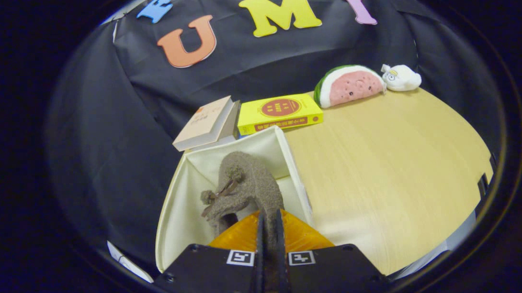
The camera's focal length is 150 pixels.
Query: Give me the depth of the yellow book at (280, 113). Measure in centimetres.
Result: Around 47.1 cm.
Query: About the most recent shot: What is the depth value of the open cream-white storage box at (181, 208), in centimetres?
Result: Around 20.1 cm.
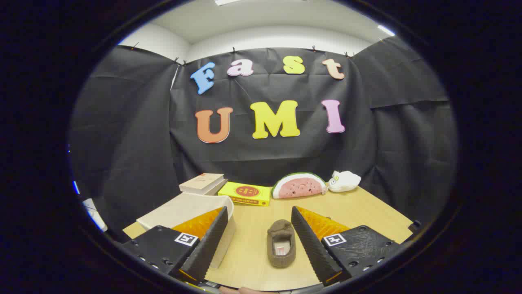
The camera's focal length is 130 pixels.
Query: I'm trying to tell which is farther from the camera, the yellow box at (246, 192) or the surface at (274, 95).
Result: The surface at (274, 95).
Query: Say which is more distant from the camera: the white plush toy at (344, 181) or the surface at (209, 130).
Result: The surface at (209, 130).
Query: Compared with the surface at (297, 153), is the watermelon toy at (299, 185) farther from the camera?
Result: No.
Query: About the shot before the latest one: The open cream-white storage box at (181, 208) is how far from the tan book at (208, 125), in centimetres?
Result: Around 32.0 cm.
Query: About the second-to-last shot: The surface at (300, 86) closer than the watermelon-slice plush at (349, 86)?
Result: No.
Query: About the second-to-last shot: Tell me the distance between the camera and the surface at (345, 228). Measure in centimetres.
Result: Around 20.1 cm.
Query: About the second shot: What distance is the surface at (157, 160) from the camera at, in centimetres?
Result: Around 81.2 cm.
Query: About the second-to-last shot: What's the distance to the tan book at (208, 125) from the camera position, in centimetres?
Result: Around 45.8 cm.
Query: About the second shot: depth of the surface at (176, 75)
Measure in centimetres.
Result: Around 93.9 cm.
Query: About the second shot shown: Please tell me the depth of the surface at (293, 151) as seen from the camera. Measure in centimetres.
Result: Around 95.7 cm.
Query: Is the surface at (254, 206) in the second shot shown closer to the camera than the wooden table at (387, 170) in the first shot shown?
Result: No.
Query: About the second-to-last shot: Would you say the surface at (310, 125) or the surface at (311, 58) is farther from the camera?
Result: The surface at (311, 58).
